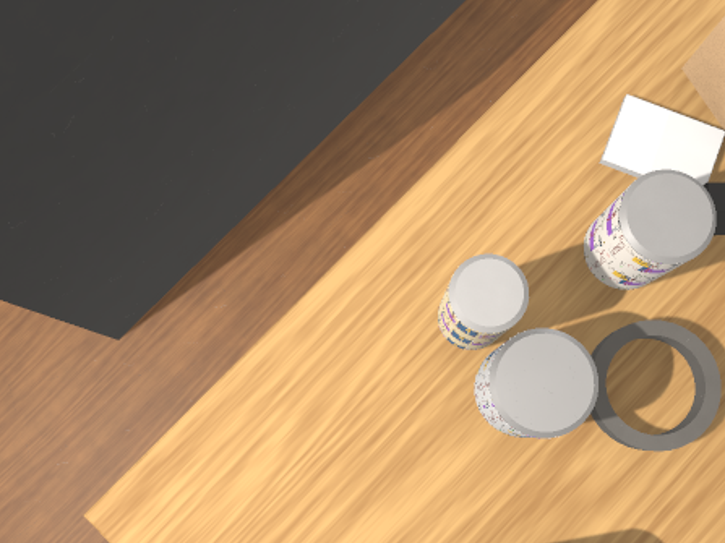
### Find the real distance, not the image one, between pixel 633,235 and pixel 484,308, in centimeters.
11.5 centimetres

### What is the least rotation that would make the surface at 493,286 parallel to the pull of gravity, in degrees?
90°

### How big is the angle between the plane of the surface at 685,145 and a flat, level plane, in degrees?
0°

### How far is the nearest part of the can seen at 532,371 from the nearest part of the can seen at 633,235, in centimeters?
7.0 centimetres

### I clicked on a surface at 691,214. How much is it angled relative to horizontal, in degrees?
0°

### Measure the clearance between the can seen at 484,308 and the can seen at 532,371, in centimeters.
0.5 centimetres

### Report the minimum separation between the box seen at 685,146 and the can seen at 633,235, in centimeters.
2.8 centimetres

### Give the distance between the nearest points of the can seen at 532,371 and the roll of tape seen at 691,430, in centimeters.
1.2 centimetres

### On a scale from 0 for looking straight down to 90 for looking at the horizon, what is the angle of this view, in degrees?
10°

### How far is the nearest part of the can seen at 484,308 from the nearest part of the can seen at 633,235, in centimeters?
7.6 centimetres

